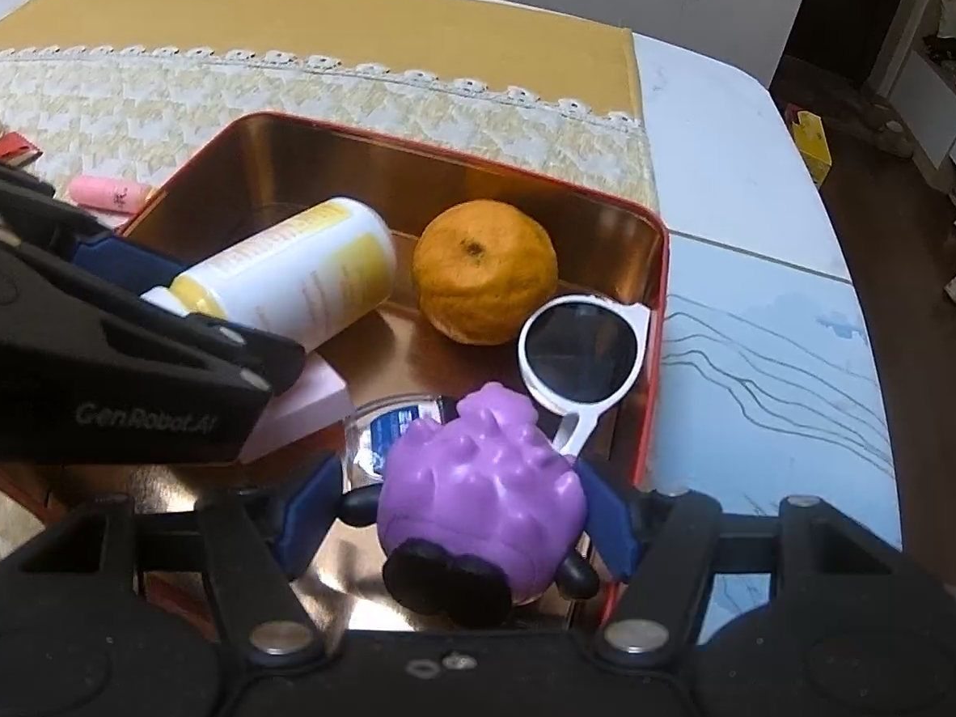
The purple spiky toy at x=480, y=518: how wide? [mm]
Somewhere near 43 mm.

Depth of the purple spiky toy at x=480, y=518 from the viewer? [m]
It's roughly 0.112 m from the lens.

